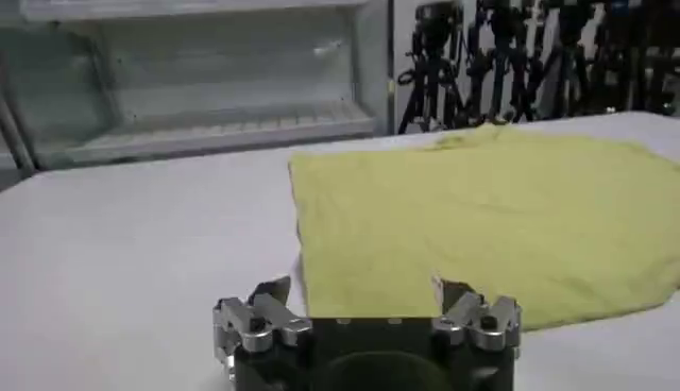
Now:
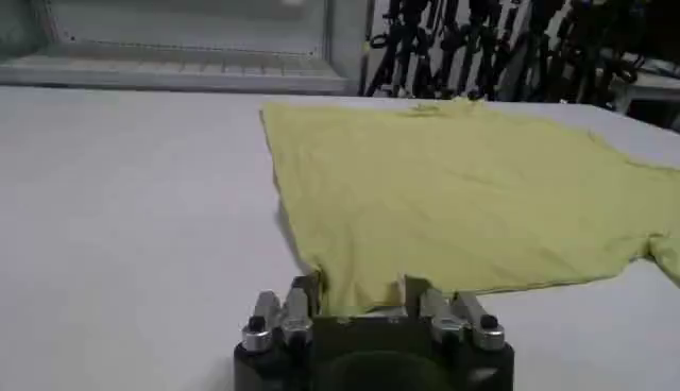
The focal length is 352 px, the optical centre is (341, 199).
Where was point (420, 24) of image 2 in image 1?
[443, 57]
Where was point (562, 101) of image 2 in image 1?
[608, 110]
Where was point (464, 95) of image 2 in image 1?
[499, 117]
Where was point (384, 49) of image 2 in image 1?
[411, 84]
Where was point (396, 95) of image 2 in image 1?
[428, 127]
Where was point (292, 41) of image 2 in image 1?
[323, 90]
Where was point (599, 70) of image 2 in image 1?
[649, 71]
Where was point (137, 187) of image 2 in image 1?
[175, 248]
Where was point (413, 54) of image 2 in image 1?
[441, 85]
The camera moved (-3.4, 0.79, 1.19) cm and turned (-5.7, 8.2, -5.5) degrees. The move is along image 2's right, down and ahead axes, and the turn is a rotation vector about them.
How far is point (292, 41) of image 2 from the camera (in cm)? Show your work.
Same point in image 1: (323, 90)
Lens distortion: small
With the camera's turn undone = (323, 90) rotated by (5.7, -8.2, 5.5) degrees = (283, 44)
Disparity in x = 283 − 292 = -9 px, too small to triangulate
Estimated depth ≈ 132.2 cm
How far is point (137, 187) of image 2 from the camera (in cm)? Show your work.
Same point in image 1: (175, 248)
Lens distortion: small
With the camera's turn undone = (175, 248) rotated by (5.7, -8.2, 5.5) degrees = (107, 195)
Disparity in x = 107 − 137 = -30 px
Pixels from centre = 107 − 341 = -234 px
Depth = (focal length × move right − pixels from centre × move ahead) / disparity = (352 × (-3.4) − (-234) × 1.19) / (-30) = (-1196.8 − (-278.46)) / (-30) = -918.34 / (-30) = 30.6 cm
